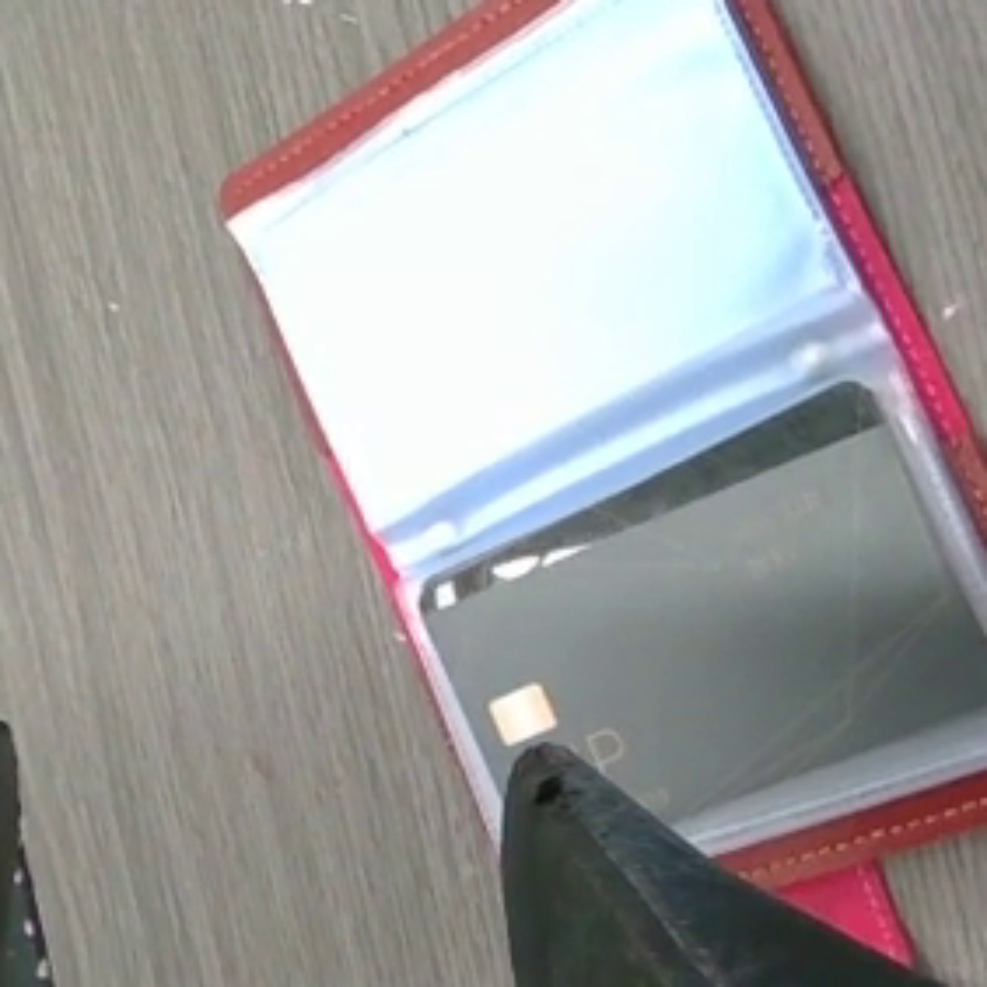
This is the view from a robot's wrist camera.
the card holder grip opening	9.9cm
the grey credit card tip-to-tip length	8.3cm
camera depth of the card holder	25.2cm
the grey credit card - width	5.3cm
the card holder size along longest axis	15.8cm
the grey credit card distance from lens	24.5cm
